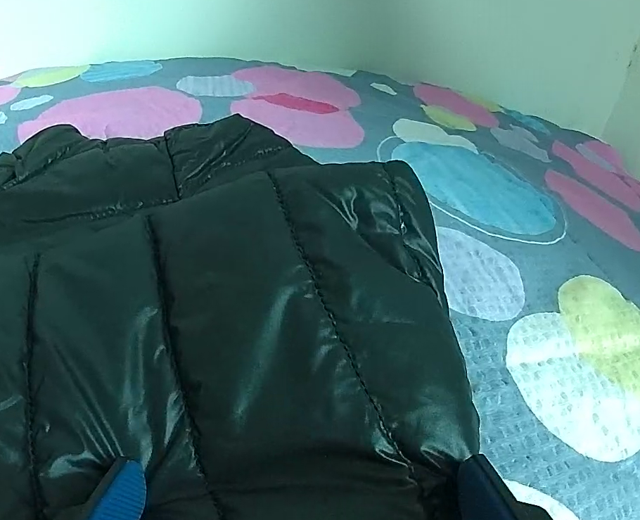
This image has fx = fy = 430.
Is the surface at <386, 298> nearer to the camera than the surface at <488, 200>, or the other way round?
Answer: surface at <386, 298>
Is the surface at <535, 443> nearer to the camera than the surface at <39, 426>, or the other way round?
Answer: surface at <39, 426>
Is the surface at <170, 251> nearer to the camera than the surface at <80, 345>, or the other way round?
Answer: surface at <80, 345>
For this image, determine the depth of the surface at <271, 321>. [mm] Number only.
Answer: 126
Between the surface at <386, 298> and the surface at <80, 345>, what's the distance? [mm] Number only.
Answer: 98
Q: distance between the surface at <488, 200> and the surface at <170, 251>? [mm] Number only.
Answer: 251
